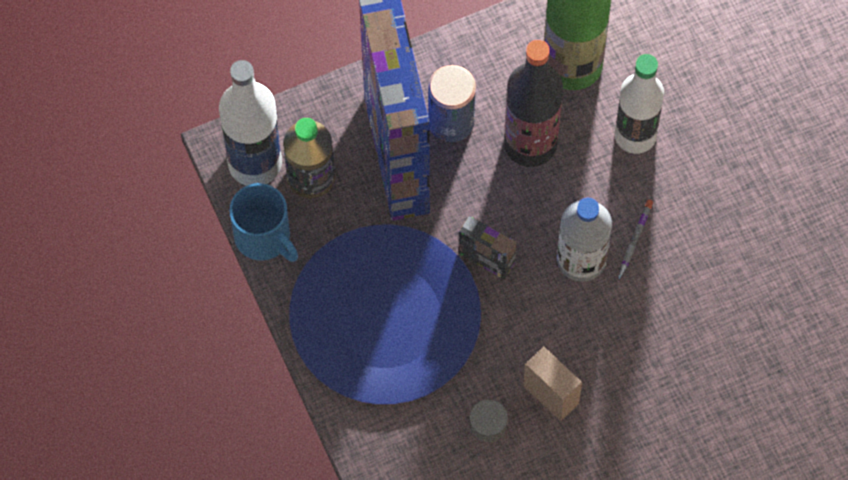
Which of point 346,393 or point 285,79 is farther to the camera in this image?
point 285,79

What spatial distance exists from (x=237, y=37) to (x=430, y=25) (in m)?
0.327

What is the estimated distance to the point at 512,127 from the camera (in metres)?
3.980

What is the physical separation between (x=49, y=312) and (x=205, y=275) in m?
0.260

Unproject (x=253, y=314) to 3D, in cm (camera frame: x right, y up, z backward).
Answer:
(-27.7, -12.1, -469.9)

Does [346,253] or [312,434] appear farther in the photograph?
[312,434]

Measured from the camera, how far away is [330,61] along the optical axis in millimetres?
4869

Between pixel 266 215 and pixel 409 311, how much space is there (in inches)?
9.72

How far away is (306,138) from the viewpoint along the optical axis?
3912 millimetres

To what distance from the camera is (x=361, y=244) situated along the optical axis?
4.018 metres

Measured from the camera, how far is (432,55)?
4.140 metres

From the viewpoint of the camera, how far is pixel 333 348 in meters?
3.966

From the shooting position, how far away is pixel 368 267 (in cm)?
401.4

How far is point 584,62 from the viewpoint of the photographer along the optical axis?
4.037 meters

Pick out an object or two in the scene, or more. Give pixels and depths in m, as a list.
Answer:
- pen [636, 236]: 4.024 m
- mug [261, 223]: 4.039 m

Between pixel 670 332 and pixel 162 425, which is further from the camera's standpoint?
pixel 162 425

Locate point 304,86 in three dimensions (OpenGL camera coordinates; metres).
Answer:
(-0.171, 0.219, -4.123)

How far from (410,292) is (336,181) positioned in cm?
19.9
